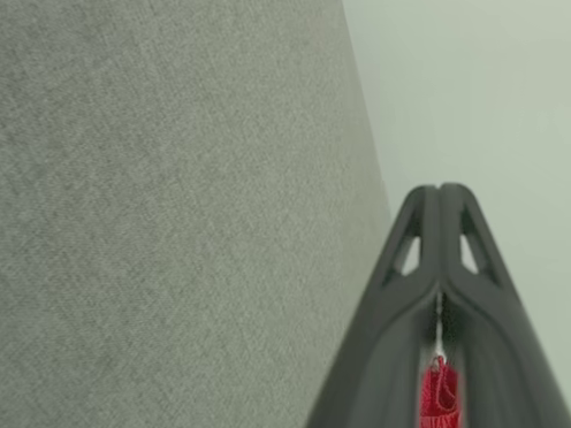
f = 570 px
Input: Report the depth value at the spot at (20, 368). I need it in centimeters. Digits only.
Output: 16.6
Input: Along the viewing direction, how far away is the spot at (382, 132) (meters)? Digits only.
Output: 0.655
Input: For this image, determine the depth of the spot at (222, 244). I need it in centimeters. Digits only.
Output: 24.2
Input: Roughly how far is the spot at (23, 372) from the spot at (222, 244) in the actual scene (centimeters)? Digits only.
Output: 9.0
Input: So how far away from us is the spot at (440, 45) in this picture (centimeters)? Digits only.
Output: 56.8
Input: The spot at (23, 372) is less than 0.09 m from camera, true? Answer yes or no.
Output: No
